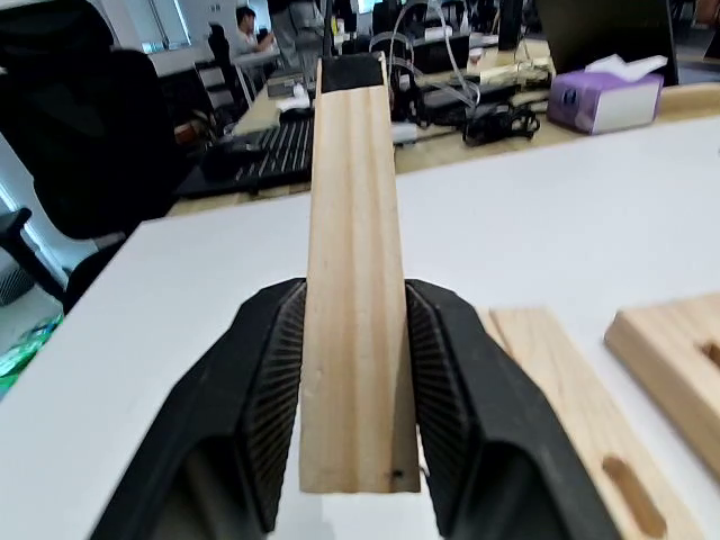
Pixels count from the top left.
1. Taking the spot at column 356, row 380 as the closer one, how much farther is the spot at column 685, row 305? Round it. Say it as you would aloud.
Nine centimetres
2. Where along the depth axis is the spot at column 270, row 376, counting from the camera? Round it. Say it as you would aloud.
Six centimetres
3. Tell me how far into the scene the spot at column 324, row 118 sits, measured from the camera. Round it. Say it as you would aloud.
Thirteen centimetres
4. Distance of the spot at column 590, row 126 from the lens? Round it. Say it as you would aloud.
Forty-three centimetres
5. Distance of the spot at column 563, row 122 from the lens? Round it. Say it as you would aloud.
Forty-eight centimetres
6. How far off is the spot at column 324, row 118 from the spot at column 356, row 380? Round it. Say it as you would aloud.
Ten centimetres
